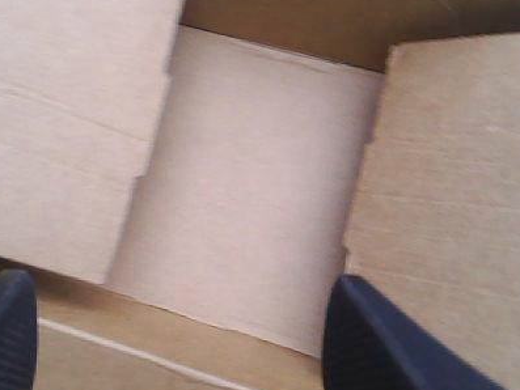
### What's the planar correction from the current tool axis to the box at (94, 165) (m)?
left: 0.041 m; down: 0.048 m

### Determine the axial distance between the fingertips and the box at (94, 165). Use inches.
7.7 in

